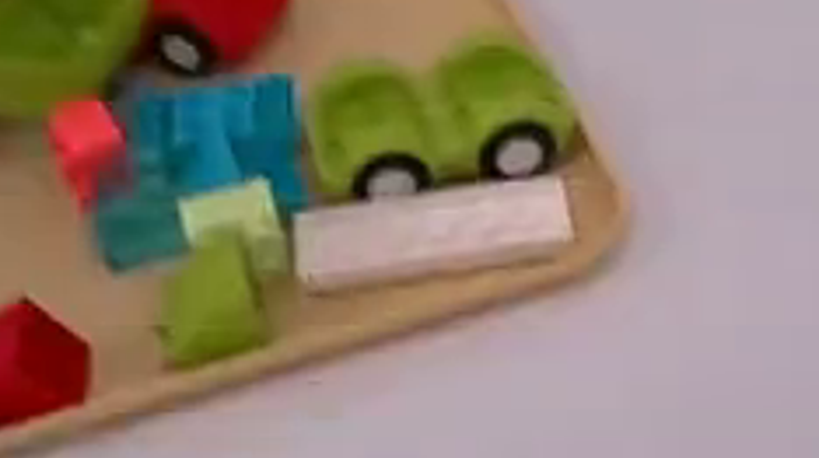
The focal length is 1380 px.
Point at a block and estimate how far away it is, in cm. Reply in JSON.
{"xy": [474, 229], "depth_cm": 48.0}
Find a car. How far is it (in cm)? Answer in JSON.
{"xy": [218, 1], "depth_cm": 56.5}
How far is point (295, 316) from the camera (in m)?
0.47
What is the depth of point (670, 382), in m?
0.45
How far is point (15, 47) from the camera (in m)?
0.54
